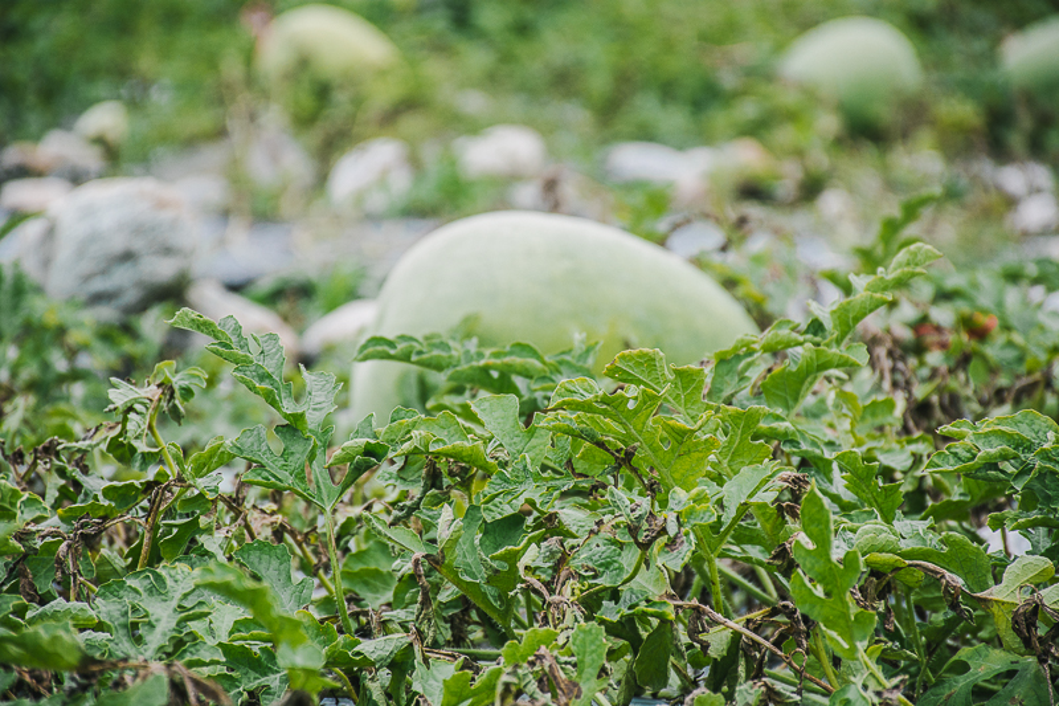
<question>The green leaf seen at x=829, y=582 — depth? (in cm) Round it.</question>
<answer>63 cm.</answer>
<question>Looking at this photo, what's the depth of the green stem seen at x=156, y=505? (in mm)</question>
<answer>723 mm.</answer>
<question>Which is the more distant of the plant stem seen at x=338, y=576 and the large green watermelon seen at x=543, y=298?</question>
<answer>The large green watermelon.</answer>
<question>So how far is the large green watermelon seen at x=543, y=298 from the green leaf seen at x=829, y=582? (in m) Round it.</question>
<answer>0.59 m.</answer>
